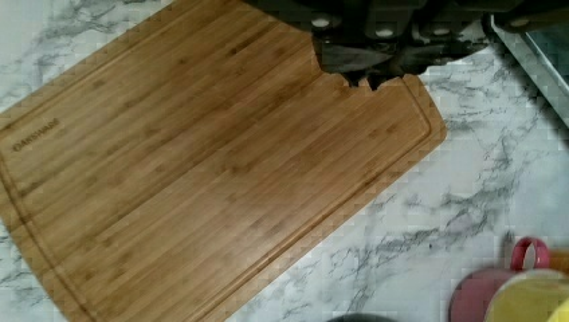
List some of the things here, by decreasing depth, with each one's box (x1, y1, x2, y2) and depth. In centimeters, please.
1. wooden cutting board: [0, 0, 446, 322], 41.2 cm
2. pink cup: [450, 237, 549, 322], 39.0 cm

